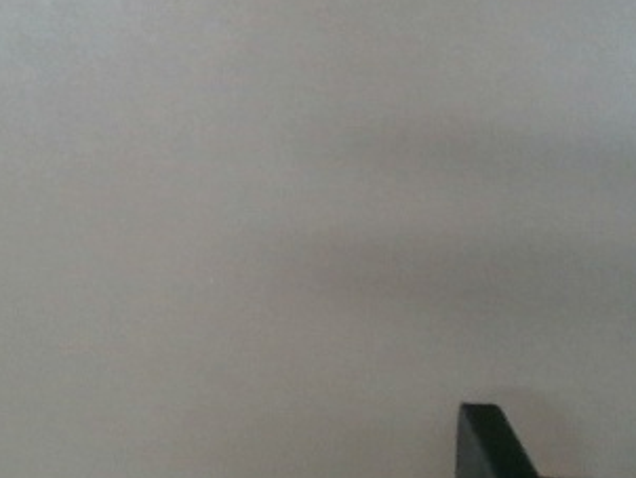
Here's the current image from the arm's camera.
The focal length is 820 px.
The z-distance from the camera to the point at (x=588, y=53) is 58.4cm.
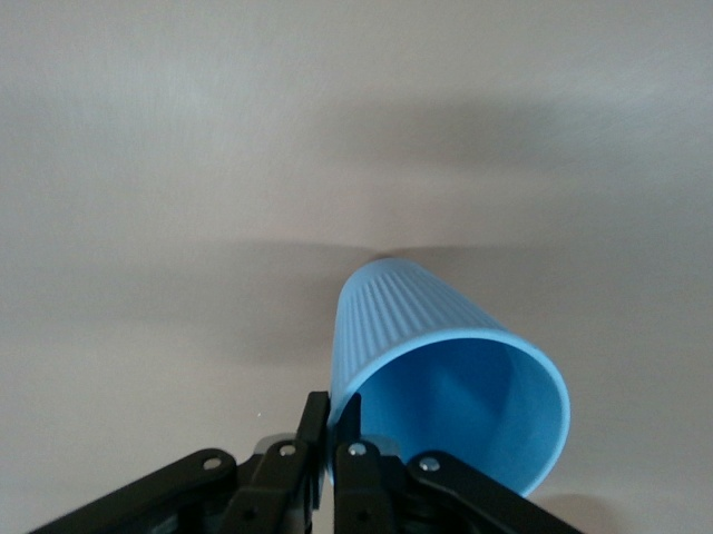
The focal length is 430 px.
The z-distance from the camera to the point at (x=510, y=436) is 17.7cm.
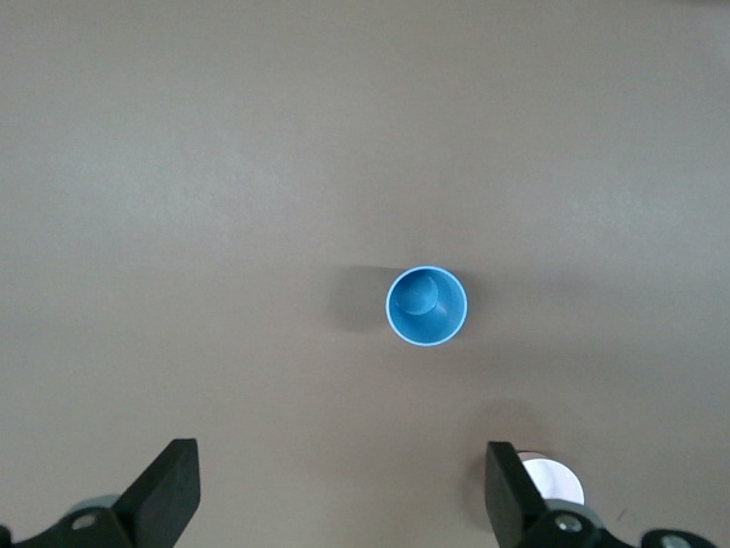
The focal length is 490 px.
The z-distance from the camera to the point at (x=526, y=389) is 62.0cm.
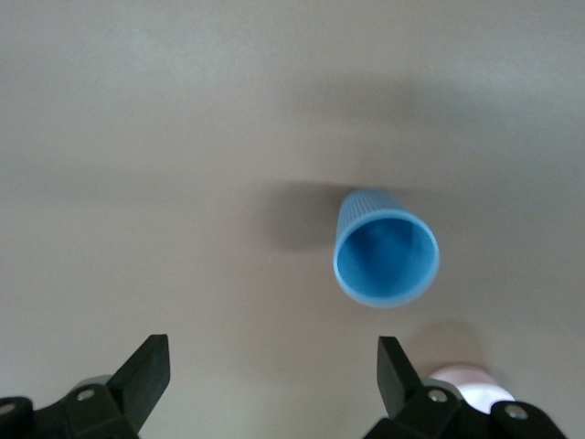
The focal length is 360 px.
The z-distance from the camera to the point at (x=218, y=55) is 32.1cm.
